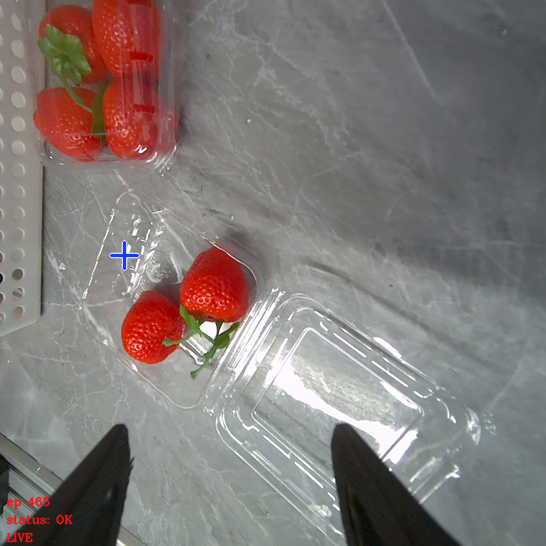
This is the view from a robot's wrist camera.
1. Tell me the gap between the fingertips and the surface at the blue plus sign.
6.3 inches.
